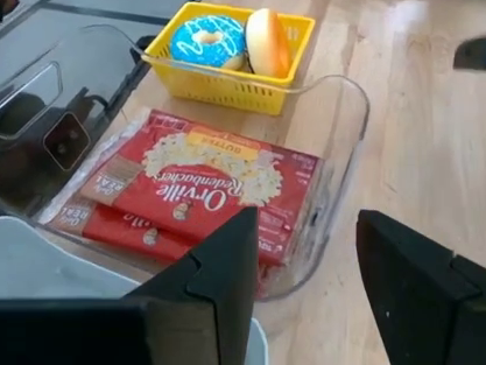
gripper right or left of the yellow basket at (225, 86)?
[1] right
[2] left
1
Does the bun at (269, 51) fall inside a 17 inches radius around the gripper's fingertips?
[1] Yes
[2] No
1
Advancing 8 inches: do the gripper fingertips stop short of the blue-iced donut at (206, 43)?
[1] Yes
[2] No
1
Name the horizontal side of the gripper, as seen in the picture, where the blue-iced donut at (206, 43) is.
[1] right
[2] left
2
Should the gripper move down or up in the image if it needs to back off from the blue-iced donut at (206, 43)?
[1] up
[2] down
2
